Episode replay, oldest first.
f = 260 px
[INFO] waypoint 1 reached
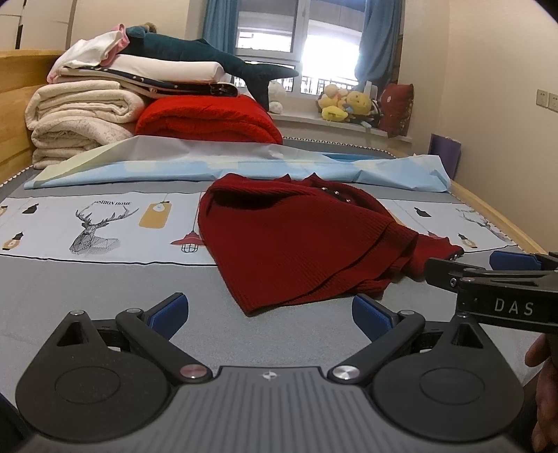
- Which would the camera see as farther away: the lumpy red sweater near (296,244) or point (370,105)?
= point (370,105)
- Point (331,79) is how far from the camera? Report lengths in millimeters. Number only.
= 2114
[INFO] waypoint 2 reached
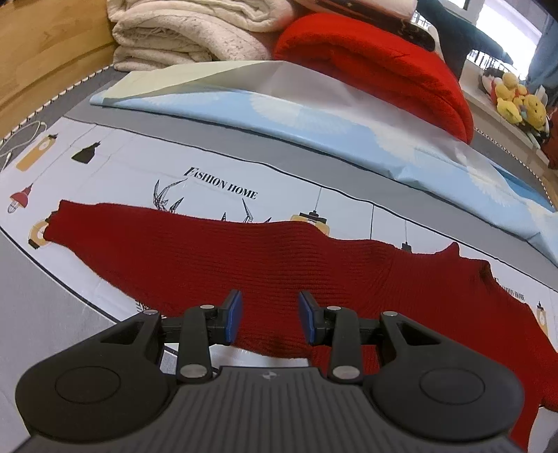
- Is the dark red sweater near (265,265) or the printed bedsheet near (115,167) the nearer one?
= dark red sweater
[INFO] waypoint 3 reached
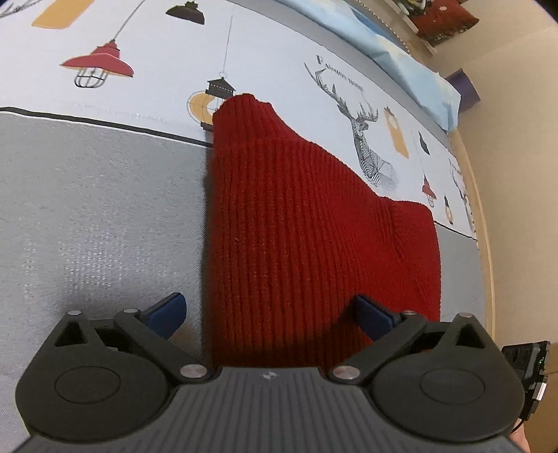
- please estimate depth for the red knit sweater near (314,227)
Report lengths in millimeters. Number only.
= 156
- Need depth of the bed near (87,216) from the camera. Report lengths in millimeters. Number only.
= 152
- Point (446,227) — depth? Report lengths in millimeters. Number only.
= 538
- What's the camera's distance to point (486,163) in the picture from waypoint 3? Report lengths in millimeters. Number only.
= 973
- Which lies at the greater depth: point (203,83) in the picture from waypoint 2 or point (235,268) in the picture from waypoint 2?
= point (203,83) in the picture from waypoint 2
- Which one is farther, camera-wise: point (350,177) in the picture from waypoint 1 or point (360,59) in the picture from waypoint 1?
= point (360,59) in the picture from waypoint 1
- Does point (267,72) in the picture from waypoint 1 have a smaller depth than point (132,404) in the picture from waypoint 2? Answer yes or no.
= No.
